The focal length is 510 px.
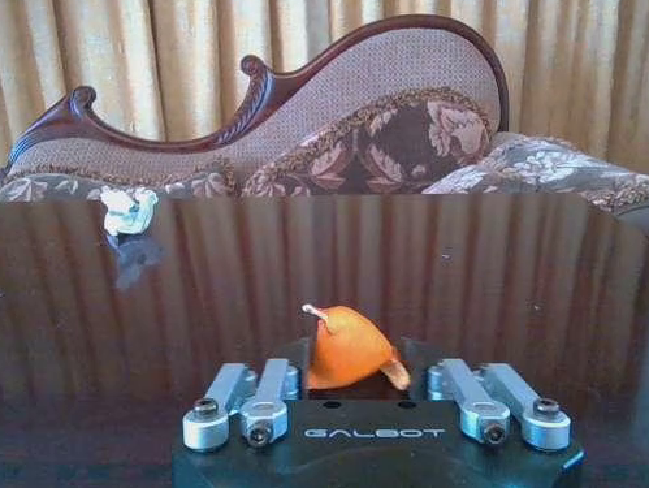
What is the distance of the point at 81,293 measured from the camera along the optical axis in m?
0.305

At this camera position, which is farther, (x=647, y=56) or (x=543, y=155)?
(x=647, y=56)

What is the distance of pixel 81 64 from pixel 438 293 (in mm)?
2269

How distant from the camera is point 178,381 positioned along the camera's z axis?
0.725 ft

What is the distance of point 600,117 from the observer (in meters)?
2.068

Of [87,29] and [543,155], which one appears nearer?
[543,155]

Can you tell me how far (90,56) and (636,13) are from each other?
2.252 metres

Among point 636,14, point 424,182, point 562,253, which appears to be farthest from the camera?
point 636,14

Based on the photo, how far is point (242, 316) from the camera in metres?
0.275

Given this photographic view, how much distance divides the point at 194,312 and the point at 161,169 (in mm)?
1410

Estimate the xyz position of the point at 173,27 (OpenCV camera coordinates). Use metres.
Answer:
(-0.618, -0.887, 2.081)

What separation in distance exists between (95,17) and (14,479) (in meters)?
2.293

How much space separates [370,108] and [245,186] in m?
0.409

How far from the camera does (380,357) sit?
20.9cm

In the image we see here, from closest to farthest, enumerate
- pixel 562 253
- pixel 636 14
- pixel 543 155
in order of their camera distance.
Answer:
1. pixel 562 253
2. pixel 543 155
3. pixel 636 14

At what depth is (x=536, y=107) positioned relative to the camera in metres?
2.141

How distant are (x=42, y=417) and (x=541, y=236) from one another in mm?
339

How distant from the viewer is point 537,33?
6.691 feet

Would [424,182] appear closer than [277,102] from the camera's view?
Yes

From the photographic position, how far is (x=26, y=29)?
2087 millimetres

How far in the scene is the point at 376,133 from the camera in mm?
1378

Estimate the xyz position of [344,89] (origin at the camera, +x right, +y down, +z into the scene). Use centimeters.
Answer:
(6.1, -47.6, 155.7)

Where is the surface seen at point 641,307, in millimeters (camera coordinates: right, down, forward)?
(174, 35, 274)
